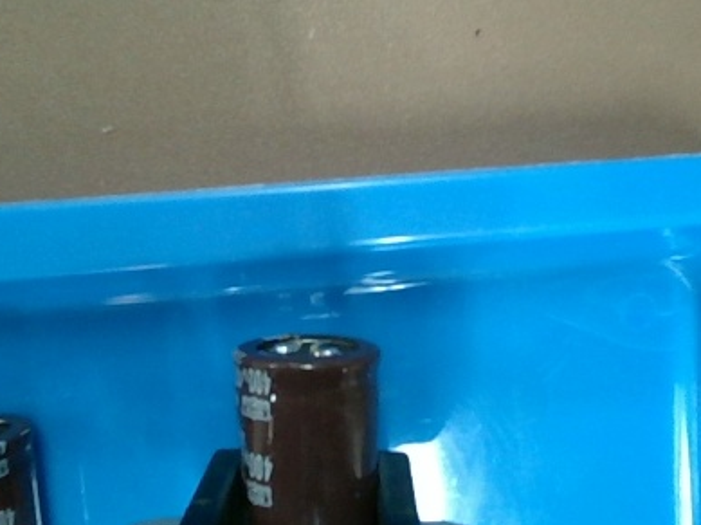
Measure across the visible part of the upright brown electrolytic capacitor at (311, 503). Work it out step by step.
Real size: about 2.6 cm
Edges: (244, 505), (379, 503)
Size in the image = sqrt((379 - 244)^2 + (505 - 503)^2) = 135 px
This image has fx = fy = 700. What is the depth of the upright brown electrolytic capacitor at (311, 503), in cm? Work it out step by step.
Depth = focal length * real size / size in the image = 700 * 2.6 / 135 = 13.5 cm
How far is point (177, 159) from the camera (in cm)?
16.2
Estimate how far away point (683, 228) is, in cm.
14.4
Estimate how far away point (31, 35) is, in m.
0.157
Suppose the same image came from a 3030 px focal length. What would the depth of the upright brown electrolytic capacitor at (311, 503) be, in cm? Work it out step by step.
Depth = focal length * real size / size in the image = 3030 * 2.6 / 135 = 58.4 cm
